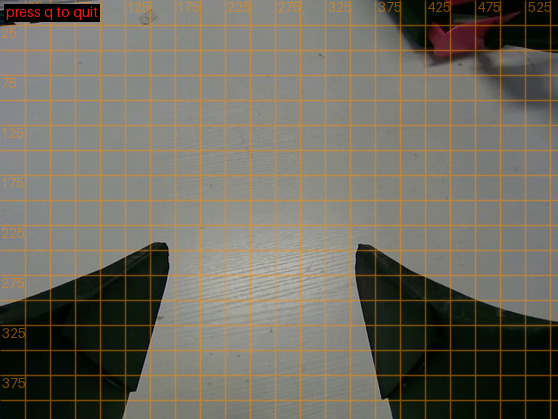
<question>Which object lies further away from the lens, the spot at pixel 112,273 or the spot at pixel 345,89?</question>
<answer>spot at pixel 345,89</answer>
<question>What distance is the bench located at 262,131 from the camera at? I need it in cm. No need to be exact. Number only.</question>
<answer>43</answer>
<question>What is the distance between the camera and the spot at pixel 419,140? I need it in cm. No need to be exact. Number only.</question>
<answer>44</answer>
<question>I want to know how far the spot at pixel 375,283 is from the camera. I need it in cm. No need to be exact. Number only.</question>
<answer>12</answer>
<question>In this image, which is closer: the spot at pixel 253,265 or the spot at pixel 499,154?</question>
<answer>spot at pixel 253,265</answer>
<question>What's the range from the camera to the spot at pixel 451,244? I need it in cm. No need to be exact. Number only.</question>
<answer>38</answer>
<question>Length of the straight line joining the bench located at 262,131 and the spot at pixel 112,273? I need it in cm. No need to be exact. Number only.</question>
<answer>35</answer>
